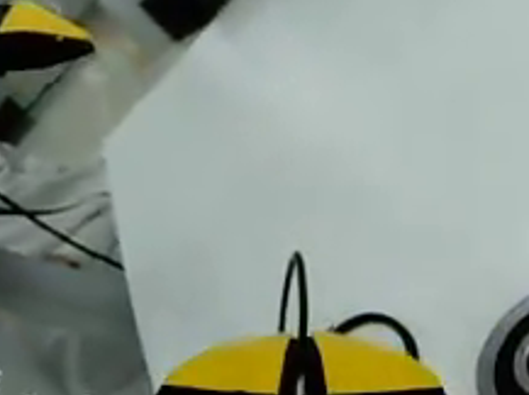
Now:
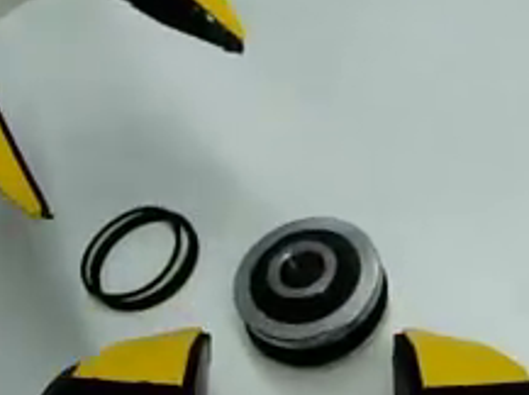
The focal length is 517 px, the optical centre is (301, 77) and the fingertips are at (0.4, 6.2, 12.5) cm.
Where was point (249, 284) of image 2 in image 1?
[494, 389]
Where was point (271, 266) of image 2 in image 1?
[516, 361]
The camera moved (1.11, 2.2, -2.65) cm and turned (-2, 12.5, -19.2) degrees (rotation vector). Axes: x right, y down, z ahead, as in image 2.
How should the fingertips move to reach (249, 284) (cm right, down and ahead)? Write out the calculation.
Same point in image 1: (494, 389)
Lens distortion: too large to triangulate
Depth by eye ≈ 13.7 cm
Right of the camera ≈ -1.4 cm
Down from the camera ≈ 5.8 cm
From the fingertips = (right, down, depth) − fingertips = (-1.4, 5.8, 13.7) − (0.4, 6.2, 12.5) = (-1.8, -0.4, 1.2) cm
Between the fingers? maybe
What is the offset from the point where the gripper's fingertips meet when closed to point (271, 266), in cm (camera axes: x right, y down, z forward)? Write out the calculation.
Same point in image 1: (516, 361)
Lens distortion: too large to triangulate
Depth by eye ≈ 13.8 cm
Right of the camera ≈ -0.8 cm
Down from the camera ≈ 5.3 cm
From the fingertips = (right, down, depth) − fingertips = (-0.8, 5.3, 13.8) − (0.4, 6.2, 12.5) = (-1.2, -0.9, 1.3) cm
Between the fingers? maybe
